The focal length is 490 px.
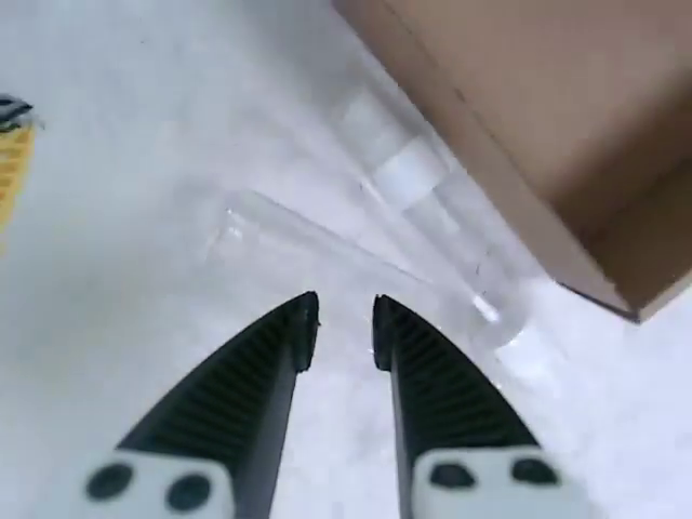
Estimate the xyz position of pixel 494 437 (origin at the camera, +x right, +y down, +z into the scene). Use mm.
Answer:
(25, 31, 87)

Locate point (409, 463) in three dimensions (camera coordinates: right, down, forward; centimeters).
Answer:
(0.9, 3.4, 8.2)

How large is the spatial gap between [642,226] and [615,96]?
0.054 meters

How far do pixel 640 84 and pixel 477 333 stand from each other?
0.115 m

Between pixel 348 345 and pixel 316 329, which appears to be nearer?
pixel 316 329

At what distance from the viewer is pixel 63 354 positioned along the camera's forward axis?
194 mm

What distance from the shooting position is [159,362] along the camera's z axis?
0.644 feet

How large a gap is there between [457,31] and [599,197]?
8.4 centimetres

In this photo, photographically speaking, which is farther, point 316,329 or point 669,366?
point 669,366

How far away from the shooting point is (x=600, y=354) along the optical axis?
0.649ft

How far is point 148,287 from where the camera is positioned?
0.191 m

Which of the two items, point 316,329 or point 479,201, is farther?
point 479,201

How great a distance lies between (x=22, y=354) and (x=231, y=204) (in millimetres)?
102

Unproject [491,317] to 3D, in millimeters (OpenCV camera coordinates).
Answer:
(55, 23, 196)

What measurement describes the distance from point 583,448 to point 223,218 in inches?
6.85

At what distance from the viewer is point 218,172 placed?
7.27 inches

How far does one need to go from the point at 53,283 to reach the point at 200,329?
5.7 centimetres

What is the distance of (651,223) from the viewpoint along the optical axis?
0.555 feet

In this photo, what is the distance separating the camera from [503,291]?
19.5cm

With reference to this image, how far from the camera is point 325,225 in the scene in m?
0.191

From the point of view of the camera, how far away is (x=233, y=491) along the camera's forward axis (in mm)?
75
